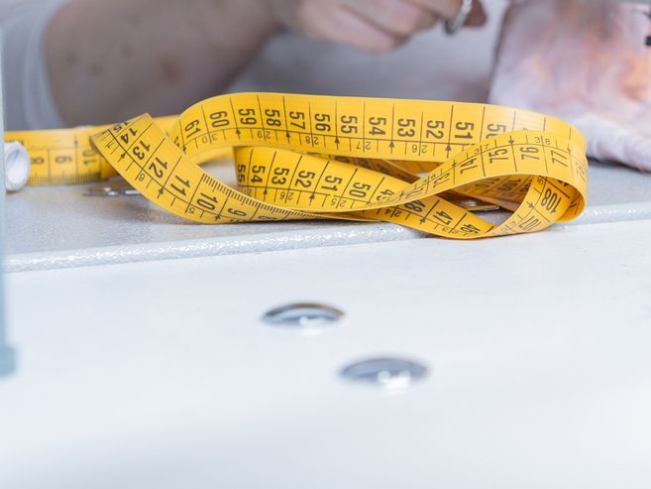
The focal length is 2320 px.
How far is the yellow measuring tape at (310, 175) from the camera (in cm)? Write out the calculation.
Edge pixels: (32, 142), (588, 168)
Physical size: about 18.9 cm
Apparent size = sqrt((588 - 32)^2 + (168 - 142)^2) = 557 px
Depth = focal length * physical size / apparent size = 2320 * 18.9 / 557 = 78.7 cm
